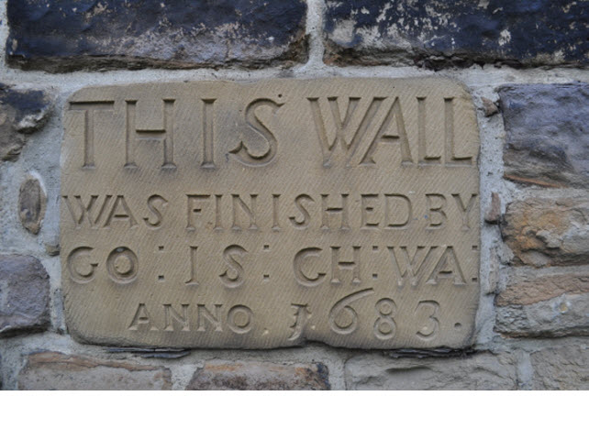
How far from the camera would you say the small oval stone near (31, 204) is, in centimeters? 92.9
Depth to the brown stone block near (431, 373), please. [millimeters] 911
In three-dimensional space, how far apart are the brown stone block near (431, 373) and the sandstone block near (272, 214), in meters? 0.301
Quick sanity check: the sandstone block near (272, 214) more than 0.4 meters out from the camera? yes
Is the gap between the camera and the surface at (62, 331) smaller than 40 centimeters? no
